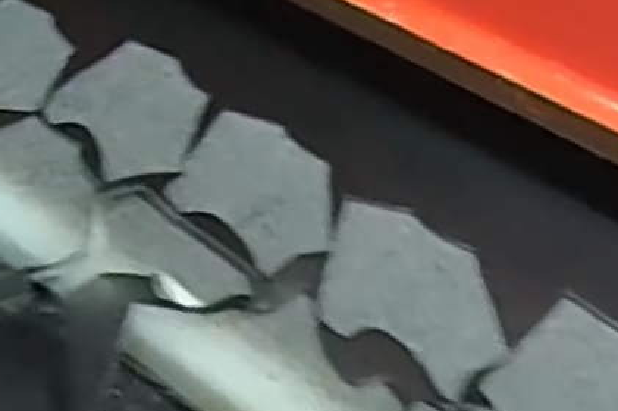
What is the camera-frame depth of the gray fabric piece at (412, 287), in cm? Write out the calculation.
Edge pixels: (331, 247), (506, 351)
Actual size across the line of sight ≈ 11.8 cm
Size in pixels = sqrt((506 - 331)^2 + (351 - 247)^2) = 204 px
Focal length ≈ 980 px
Distance = focal length * actual size / size in pixels = 980 * 11.8 / 204 = 56.7 cm
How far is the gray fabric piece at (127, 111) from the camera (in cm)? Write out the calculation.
Edge pixels: (81, 71), (178, 172)
Actual size across the line of sight ≈ 9.5 cm
Size in pixels = sqrt((178 - 81)^2 + (172 - 71)^2) = 140 px
Distance = focal length * actual size / size in pixels = 980 * 9.5 / 140 = 66.5 cm
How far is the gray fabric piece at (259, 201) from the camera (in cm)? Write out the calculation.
Edge pixels: (194, 147), (328, 245)
Actual size across the line of sight ≈ 10.5 cm
Size in pixels = sqrt((328 - 194)^2 + (245 - 147)^2) = 166 px
Distance = focal length * actual size / size in pixels = 980 * 10.5 / 166 = 62.0 cm
